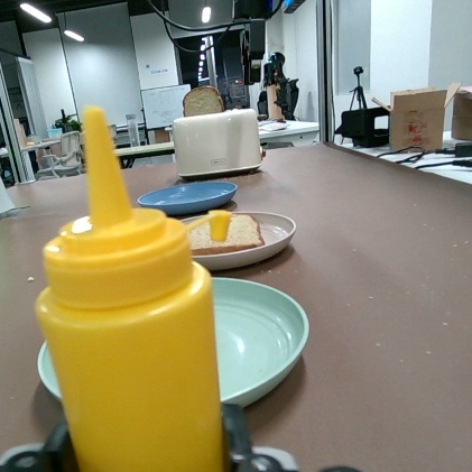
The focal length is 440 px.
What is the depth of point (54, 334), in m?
0.098
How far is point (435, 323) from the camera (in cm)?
33.5
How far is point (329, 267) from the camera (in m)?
0.473
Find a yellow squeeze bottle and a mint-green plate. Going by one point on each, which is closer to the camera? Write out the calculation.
Yellow squeeze bottle: pixel (125, 308), depth ≈ 9.4 cm
Mint-green plate: pixel (262, 325), depth ≈ 35.0 cm
Depths: 9.4 < 35.0
Closer to the camera: yellow squeeze bottle
